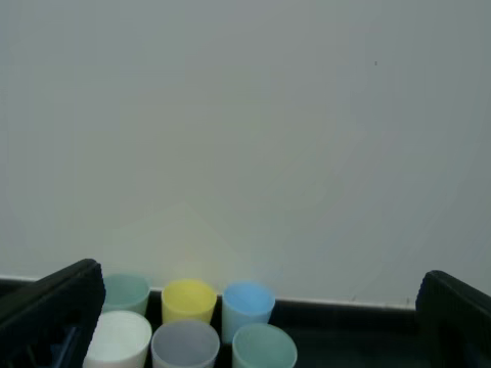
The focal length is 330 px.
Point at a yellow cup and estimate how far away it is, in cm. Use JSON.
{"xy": [187, 294], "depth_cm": 48.5}
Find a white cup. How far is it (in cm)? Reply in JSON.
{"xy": [118, 351], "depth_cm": 36.8}
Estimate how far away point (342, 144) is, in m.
0.463
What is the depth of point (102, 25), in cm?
40.0
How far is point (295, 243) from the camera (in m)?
0.500
